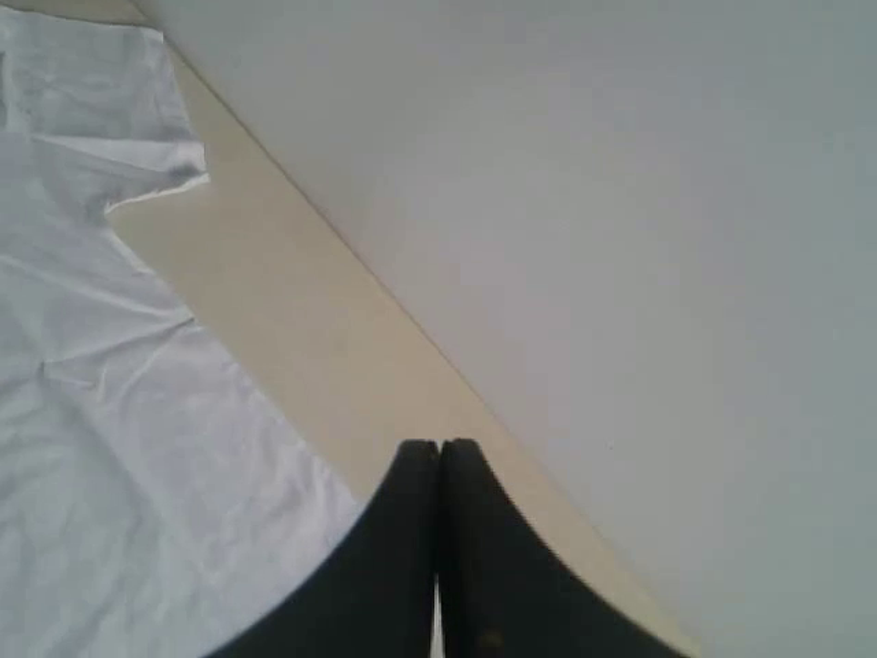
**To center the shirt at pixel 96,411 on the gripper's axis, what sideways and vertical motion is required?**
21.3 cm left; 14.4 cm down

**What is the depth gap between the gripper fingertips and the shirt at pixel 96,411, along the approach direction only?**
28.4 cm

